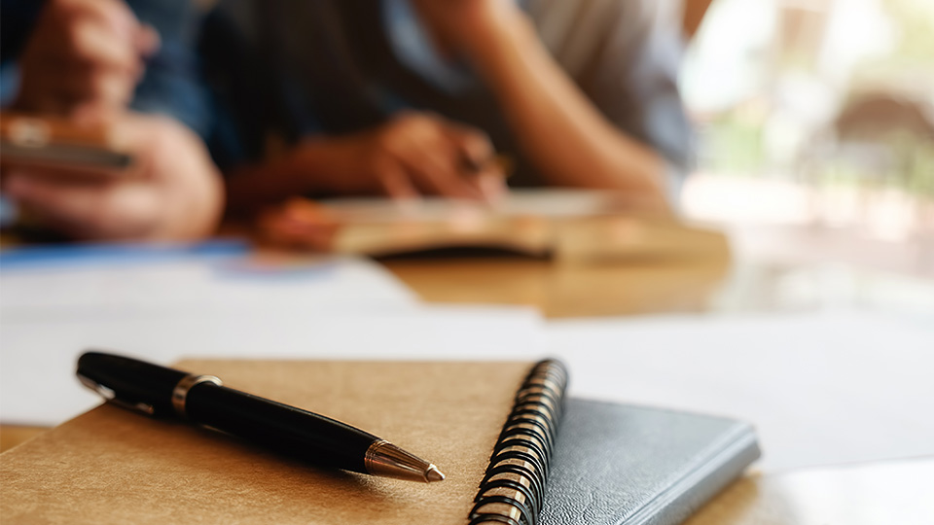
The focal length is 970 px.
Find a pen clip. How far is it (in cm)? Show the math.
Position in the image: (114, 398)
Endpoints: (78, 378), (153, 414)
Span in the image = sqrt((153 - 78)**2 + (414 - 378)**2) = 83 px
True span ~ 3.0 cm
Distance = focal length * true span / span in the image = 970 * 3.0 / 83 = 35.1 cm
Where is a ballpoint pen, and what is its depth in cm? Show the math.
Position in the image: (247, 416)
Endpoints: (78, 364), (443, 477)
Span in the image = sqrt((443 - 78)**2 + (477 - 364)**2) = 382 px
True span ~ 12.1 cm
Distance = focal length * true span / span in the image = 970 * 12.1 / 382 = 30.7 cm
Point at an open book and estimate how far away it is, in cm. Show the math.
Position in the image: (493, 228)
Endpoints: (264, 221), (723, 236)
Span in the image = sqrt((723 - 264)**2 + (236 - 221)**2) = 459 px
True span ~ 34.9 cm
Distance = focal length * true span / span in the image = 970 * 34.9 / 459 = 73.8 cm
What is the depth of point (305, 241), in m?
0.720
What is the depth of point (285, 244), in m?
0.741
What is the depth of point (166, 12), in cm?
105.0
